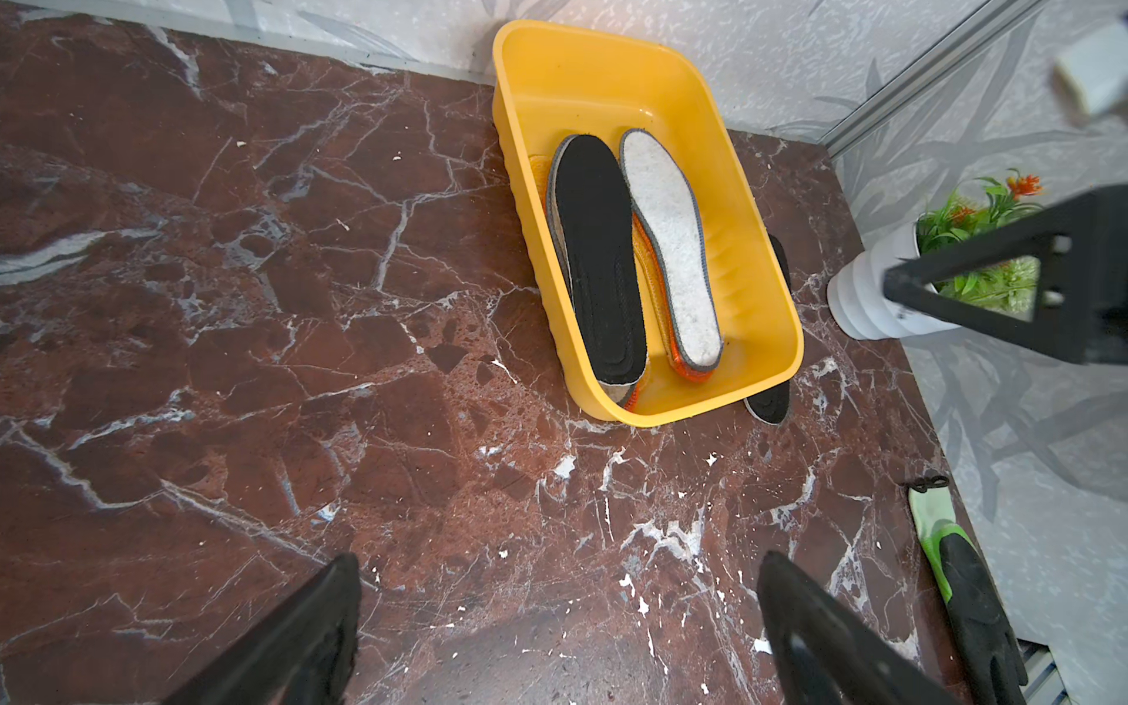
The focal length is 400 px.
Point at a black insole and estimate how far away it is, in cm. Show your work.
Pixel: (589, 192)
Opposite edges: (576, 135), (630, 383)
Span in pixels = sqrt((630 - 576)^2 + (383 - 135)^2) = 254 px
Real span: about 23.3 cm
Depth = focal length * real span / span in pixels = 400 * 23.3 / 254 = 36.7 cm
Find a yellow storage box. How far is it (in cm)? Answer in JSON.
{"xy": [601, 84], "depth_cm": 43.2}
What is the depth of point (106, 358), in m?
0.239
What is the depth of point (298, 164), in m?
0.314
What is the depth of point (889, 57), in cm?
55.1
